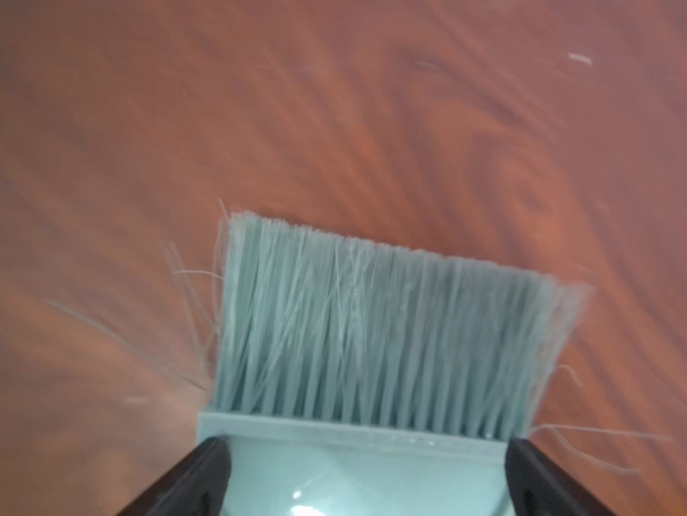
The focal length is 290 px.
(1) Estimate, in the real 3D scene, the distance from the spot at pixel column 332, row 310 to the spot at pixel column 277, row 351.
a. 3.8 cm
b. 2.5 cm
c. 5.8 cm
Solution: b
(2) Given 18 cm, is the spot at pixel column 535, row 384 nearer the camera than that?
a. No
b. Yes
Solution: b
(3) Work out how far the spot at pixel column 535, row 384 is from the spot at pixel column 628, row 102.
a. 3.9 cm
b. 13.0 cm
c. 7.1 cm
Solution: b
(4) How far apart, point to point, are the spot at pixel column 225, row 488 and the spot at pixel column 45, row 207?
a. 7.7 cm
b. 10.9 cm
Solution: b
